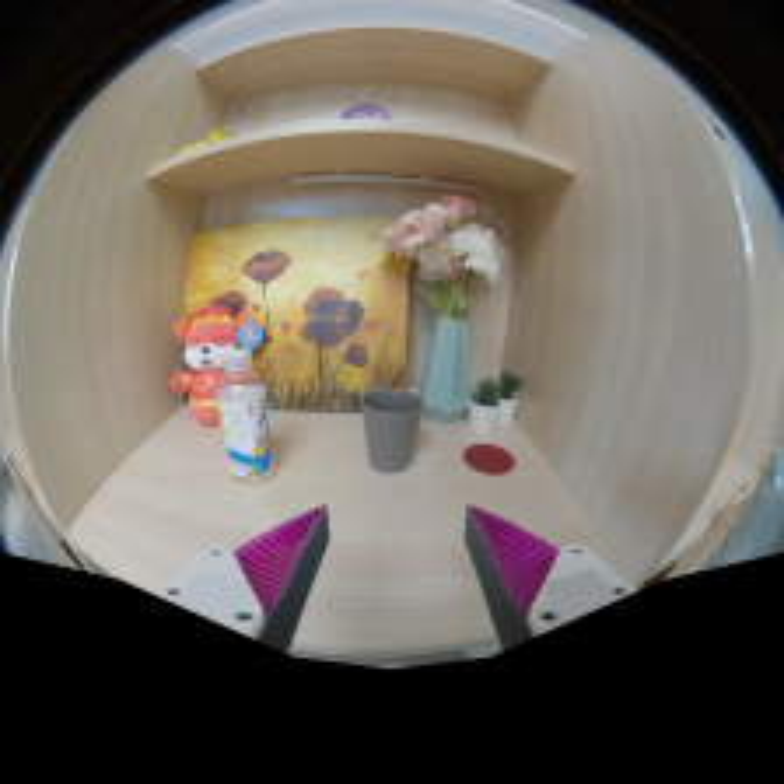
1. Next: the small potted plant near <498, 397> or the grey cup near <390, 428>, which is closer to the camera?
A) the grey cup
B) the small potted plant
A)
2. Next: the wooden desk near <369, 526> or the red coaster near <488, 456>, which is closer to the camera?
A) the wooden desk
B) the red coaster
A)
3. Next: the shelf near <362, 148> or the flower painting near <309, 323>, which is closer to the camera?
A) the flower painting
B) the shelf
B)
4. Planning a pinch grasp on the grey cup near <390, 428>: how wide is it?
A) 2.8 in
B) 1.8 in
A)
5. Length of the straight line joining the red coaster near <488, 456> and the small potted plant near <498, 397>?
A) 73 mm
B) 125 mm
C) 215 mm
B)
